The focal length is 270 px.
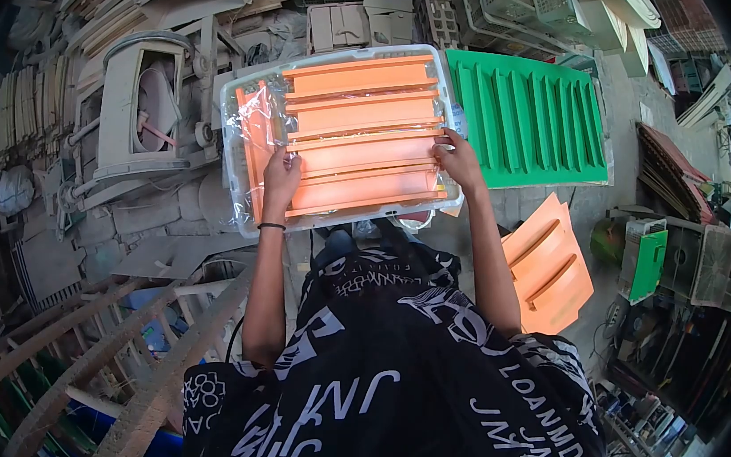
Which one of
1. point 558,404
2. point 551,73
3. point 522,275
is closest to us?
point 558,404

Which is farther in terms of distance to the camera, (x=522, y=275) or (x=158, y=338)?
(x=158, y=338)

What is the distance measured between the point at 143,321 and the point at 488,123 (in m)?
1.136

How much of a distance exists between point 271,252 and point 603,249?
1.822m

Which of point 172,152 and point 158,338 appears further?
point 158,338

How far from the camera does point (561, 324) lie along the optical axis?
0.976 m

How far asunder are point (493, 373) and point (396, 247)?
0.882 ft

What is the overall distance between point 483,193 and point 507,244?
1.834ft

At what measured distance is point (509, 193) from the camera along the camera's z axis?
1.305m

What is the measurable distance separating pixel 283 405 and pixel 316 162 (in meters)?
0.429

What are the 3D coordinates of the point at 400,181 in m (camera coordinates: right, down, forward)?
(0.068, -0.091, 0.522)

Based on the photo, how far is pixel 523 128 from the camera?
25.06 inches

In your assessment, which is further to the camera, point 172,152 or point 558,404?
point 172,152

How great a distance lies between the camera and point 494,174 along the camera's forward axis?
0.668 m

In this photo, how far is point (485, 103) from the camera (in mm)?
621

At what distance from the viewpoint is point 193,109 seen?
113.4 centimetres

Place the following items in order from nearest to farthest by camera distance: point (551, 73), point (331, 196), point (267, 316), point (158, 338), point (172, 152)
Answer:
point (267, 316), point (331, 196), point (172, 152), point (551, 73), point (158, 338)

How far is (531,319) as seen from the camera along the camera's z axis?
93.7 centimetres

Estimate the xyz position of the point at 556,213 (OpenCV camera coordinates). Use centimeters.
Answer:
(70.2, -6.0, 82.9)

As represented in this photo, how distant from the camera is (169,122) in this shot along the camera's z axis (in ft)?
1.835

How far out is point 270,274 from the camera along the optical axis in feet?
1.243

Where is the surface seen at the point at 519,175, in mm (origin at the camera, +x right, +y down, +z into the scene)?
(433, -149, 671)

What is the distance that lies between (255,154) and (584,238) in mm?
1916
